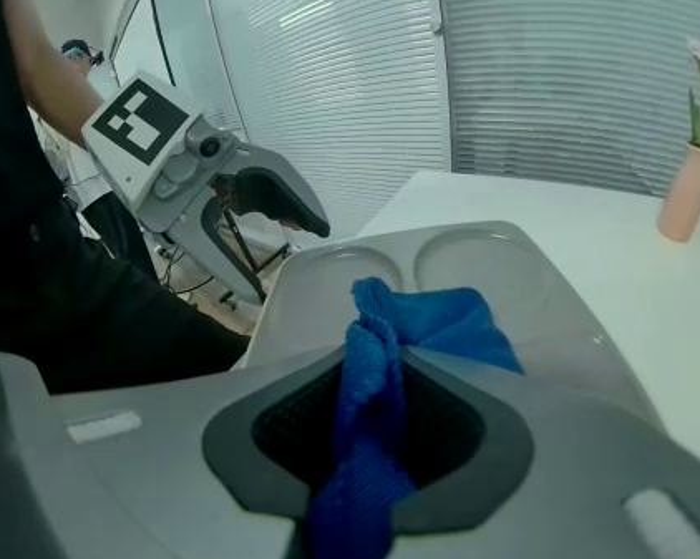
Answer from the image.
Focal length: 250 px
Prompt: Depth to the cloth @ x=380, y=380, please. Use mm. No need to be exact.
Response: Looks like 97 mm.

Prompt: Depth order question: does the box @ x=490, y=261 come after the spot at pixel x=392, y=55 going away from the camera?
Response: no

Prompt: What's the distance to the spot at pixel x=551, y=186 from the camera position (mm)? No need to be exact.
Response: Its depth is about 331 mm.

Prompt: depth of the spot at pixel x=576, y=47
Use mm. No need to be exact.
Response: Depth: 270 mm.

